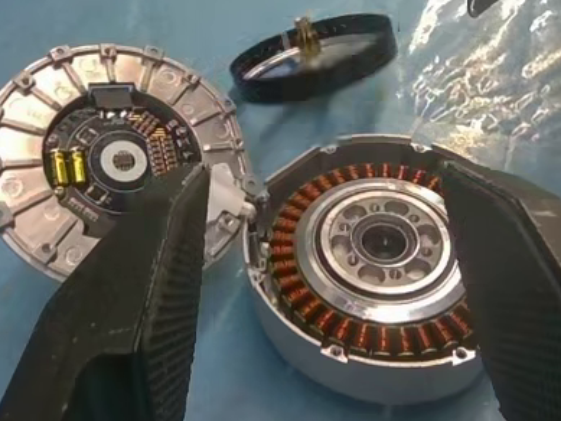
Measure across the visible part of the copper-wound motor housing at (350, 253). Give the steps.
Actual size ≈ 9.3 cm
Edges: (329, 146), (381, 402)
Size in the image = √((381 − 329)² + (402 − 146)²) = 261 px
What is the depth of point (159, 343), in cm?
6.7
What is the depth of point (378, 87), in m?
0.312
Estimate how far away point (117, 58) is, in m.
0.212
